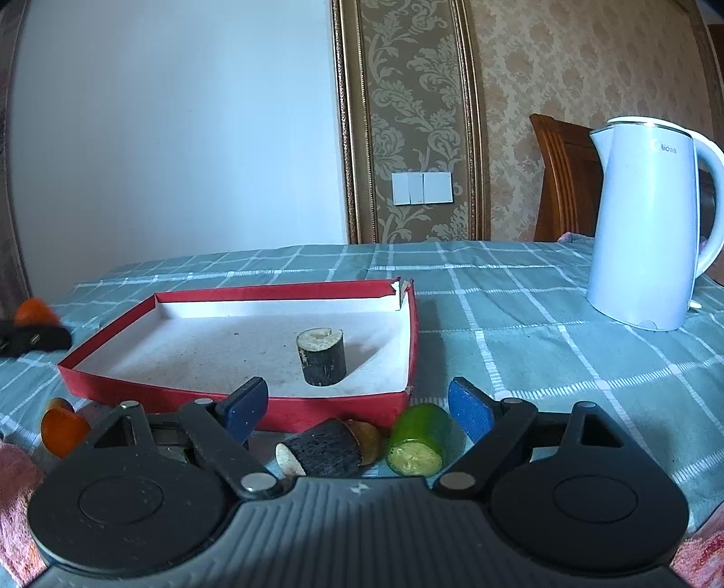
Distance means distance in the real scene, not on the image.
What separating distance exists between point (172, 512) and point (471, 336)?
29.5 centimetres

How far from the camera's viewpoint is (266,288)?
0.370 meters

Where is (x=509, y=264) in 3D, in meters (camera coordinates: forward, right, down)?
(0.499, 0.239, -0.059)

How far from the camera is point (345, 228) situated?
89.0cm

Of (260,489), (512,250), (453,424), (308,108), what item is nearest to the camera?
(260,489)

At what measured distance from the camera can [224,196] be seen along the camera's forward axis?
0.887 meters

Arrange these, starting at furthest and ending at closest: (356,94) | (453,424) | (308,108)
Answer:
1. (308,108)
2. (356,94)
3. (453,424)

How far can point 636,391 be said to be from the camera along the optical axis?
190 mm

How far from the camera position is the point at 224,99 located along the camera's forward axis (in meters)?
0.785

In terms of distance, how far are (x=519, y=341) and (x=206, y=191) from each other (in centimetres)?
90.6

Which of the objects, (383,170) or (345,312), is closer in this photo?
(345,312)

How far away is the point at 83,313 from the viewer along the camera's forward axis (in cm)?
43.6

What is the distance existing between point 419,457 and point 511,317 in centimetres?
22.8

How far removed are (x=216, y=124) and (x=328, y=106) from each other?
0.325 meters

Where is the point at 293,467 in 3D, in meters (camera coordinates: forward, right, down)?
(0.147, -0.031, 0.080)

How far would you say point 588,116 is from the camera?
0.920m

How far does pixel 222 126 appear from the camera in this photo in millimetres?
814

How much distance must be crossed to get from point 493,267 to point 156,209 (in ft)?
3.045

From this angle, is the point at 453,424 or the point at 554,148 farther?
the point at 554,148

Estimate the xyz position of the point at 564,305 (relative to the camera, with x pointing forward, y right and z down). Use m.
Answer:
(0.344, 0.241, 0.005)

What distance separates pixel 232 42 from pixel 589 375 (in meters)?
1.103

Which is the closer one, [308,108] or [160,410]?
[160,410]

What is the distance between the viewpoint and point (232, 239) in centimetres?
93.3
